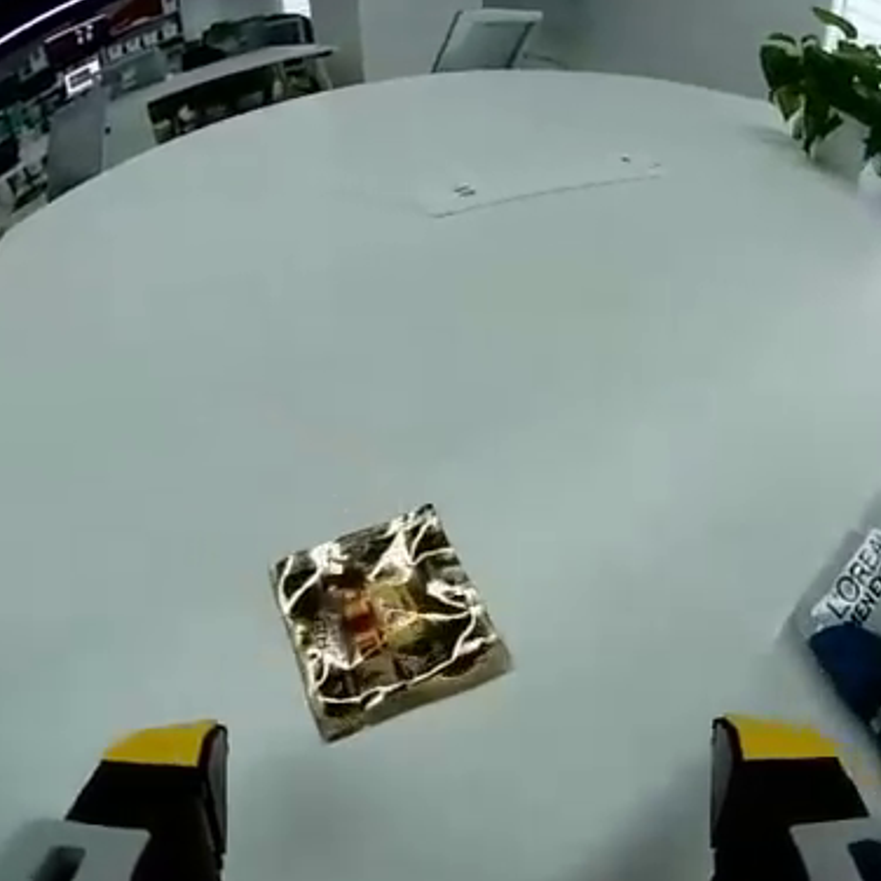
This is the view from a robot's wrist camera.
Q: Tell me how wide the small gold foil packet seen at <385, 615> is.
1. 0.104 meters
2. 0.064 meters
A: 2
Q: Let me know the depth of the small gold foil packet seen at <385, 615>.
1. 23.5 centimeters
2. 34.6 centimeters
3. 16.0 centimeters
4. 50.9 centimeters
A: 3
